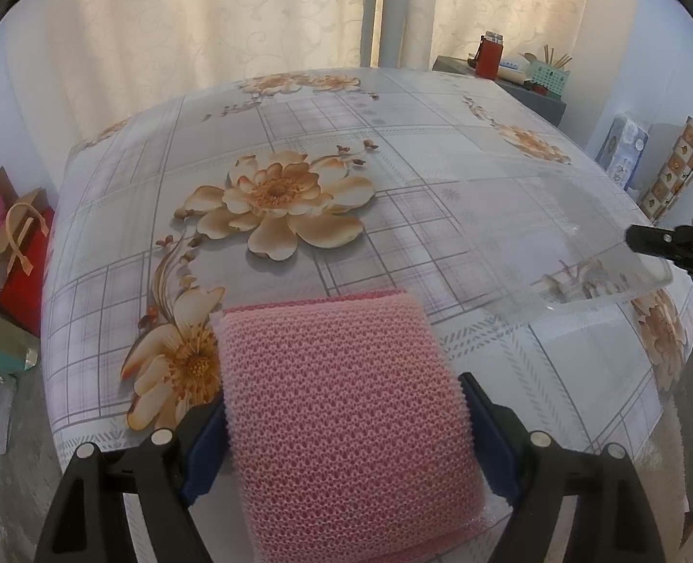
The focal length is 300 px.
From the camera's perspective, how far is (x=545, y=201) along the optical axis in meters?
0.21

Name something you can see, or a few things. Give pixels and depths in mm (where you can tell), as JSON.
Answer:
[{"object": "red flask", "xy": [490, 58]}, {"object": "red bag", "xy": [23, 247]}, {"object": "grey cabinet", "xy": [539, 100], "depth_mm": 808}, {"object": "flowered table", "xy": [299, 145], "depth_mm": 231}, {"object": "clear plastic tray", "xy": [541, 227]}]

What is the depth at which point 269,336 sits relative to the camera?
0.292 ft

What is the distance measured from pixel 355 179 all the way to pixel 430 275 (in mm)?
92

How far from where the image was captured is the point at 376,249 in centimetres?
16.4

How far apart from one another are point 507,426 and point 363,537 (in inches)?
2.07

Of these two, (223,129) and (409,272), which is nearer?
(409,272)

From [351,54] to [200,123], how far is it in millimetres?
825

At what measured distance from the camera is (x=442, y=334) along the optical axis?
0.14 m

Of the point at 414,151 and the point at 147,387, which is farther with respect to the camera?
the point at 414,151

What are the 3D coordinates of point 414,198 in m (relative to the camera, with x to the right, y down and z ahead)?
(0.046, -0.056, 0.193)

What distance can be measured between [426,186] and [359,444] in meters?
0.18

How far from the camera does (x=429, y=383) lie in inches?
3.46

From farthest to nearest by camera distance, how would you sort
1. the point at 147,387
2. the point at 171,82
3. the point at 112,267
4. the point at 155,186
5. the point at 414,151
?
the point at 171,82 → the point at 414,151 → the point at 155,186 → the point at 112,267 → the point at 147,387

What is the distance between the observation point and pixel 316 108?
28.2 centimetres

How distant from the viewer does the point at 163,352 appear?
121 millimetres

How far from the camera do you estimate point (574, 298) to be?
6.00 inches

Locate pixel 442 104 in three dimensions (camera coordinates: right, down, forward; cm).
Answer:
(12.1, -22.8, 31.9)
